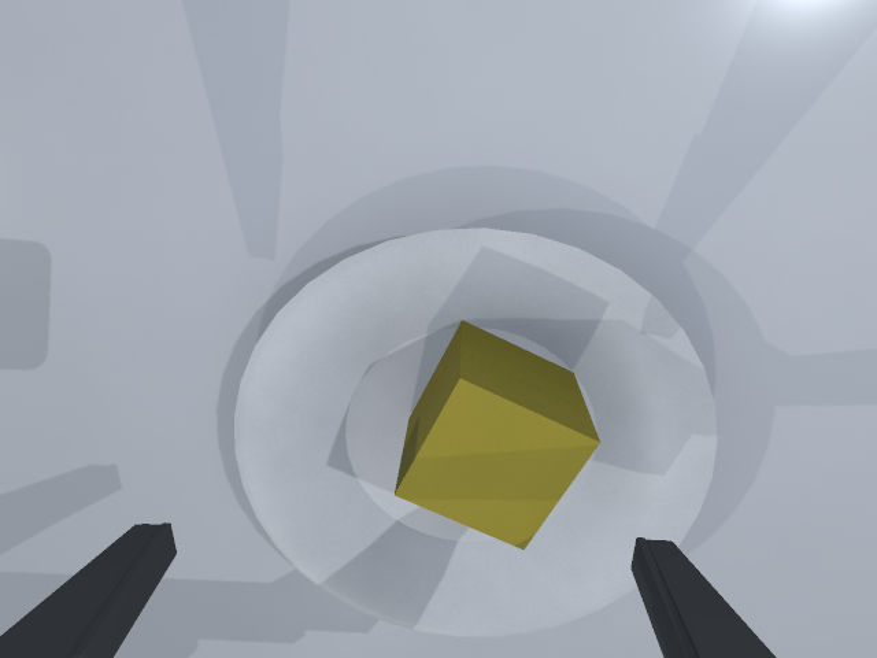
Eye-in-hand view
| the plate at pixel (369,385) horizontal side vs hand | left |
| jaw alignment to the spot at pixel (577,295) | 2 inches to the right and 2 inches up |
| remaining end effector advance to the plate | 2 inches |
